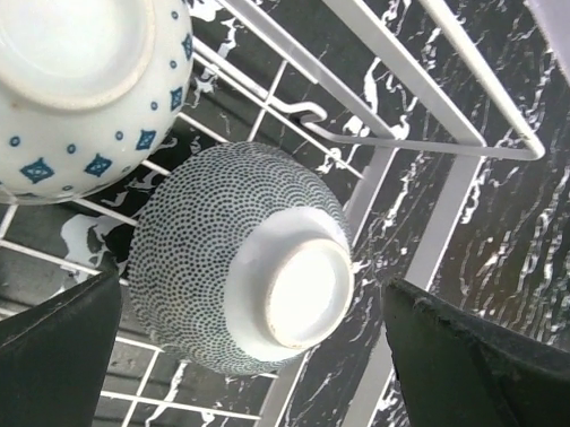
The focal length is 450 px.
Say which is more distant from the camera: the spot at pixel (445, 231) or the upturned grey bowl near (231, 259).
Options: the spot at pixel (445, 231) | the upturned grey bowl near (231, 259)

the spot at pixel (445, 231)

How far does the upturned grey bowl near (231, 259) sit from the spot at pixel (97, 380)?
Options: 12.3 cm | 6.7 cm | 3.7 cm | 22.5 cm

6.7 cm

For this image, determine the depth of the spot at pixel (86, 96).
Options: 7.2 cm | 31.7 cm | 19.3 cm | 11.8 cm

11.8 cm

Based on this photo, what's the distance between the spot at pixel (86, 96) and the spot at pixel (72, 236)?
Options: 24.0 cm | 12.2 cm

12.2 cm

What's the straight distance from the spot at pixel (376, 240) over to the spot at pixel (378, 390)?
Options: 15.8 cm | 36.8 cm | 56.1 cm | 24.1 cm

15.8 cm

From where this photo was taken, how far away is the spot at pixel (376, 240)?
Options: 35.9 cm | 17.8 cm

35.9 cm

